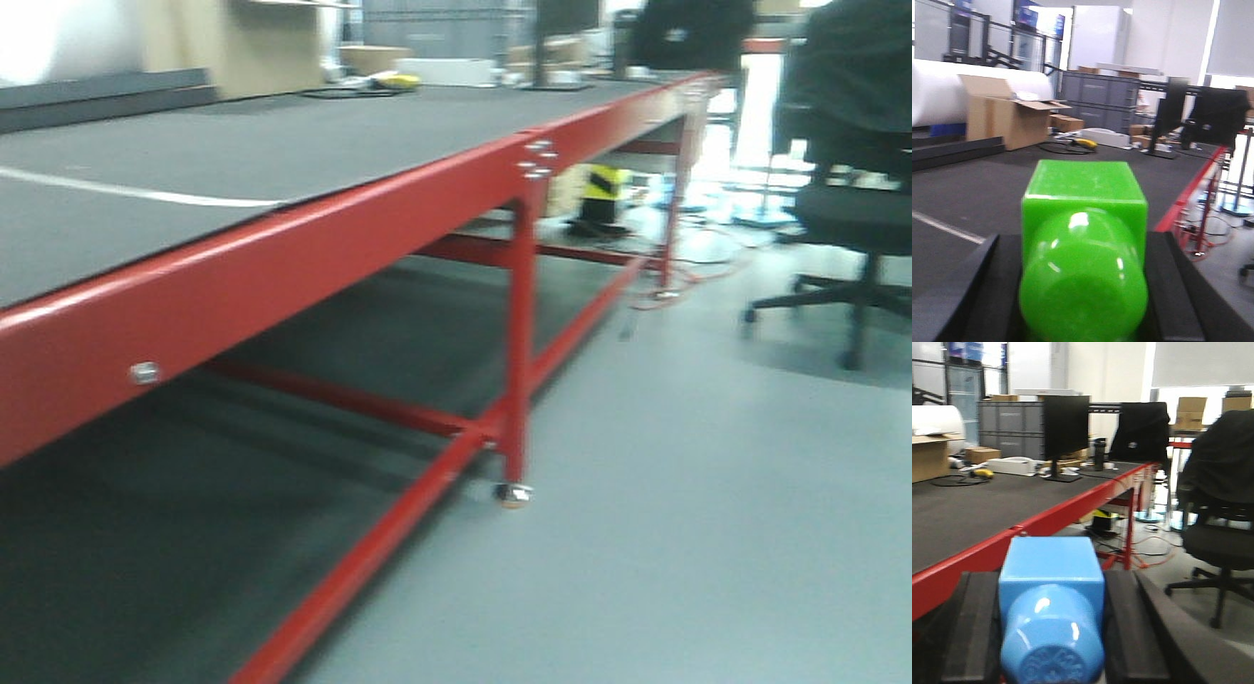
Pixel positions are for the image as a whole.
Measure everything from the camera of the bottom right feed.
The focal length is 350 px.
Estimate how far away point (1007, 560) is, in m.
0.111
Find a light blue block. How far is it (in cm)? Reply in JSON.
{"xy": [1051, 559], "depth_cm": 10.9}
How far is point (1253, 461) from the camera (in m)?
2.349
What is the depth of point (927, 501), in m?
1.379
